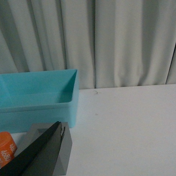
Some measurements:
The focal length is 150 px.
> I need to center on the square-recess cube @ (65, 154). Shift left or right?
left
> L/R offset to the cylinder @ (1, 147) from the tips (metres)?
left: 0.228 metres
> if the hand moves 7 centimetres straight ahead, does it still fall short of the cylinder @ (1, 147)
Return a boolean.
true
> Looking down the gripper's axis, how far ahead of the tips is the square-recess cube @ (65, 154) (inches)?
5.5 inches
